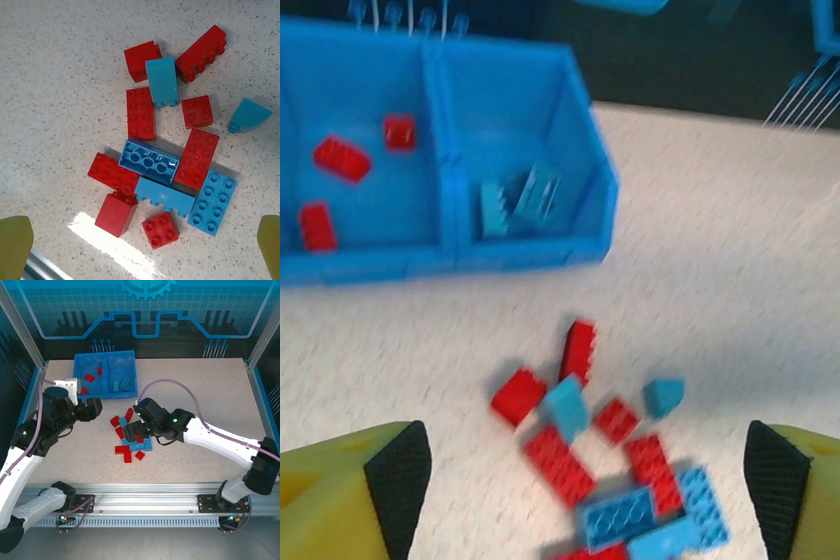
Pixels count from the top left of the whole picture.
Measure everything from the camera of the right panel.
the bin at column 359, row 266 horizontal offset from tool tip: left by 19.3 cm
